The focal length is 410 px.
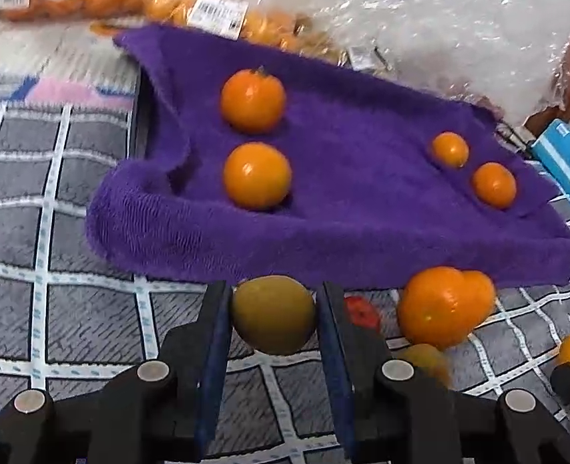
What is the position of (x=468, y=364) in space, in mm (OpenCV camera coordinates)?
(95, 71, 193)

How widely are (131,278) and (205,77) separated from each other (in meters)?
0.184

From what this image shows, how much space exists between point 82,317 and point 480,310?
0.591 feet

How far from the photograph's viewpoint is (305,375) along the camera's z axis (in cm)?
15.8

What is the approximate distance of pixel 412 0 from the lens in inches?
15.13

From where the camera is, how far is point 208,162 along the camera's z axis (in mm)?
227

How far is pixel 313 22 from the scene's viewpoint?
15.96 inches

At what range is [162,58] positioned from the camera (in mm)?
247

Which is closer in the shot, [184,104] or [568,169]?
[184,104]

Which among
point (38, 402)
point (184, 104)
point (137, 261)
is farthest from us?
point (184, 104)

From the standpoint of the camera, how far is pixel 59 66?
25.0cm

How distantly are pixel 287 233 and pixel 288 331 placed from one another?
0.201 ft

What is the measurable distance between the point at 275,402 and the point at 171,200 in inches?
3.33

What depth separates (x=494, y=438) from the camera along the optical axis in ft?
0.220

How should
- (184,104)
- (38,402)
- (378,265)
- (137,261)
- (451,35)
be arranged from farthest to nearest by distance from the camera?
1. (451,35)
2. (184,104)
3. (378,265)
4. (137,261)
5. (38,402)

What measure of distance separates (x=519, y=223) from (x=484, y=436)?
288 mm

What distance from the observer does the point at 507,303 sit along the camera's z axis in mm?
243

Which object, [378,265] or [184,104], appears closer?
[378,265]

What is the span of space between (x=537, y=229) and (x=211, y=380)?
1.038 feet

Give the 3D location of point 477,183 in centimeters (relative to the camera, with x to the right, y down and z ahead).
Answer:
(16.1, -3.7, 31.5)

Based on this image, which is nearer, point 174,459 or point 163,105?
point 174,459

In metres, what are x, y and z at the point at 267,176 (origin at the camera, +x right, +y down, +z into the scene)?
(-0.009, -0.027, 0.198)

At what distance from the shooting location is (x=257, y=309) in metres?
0.110
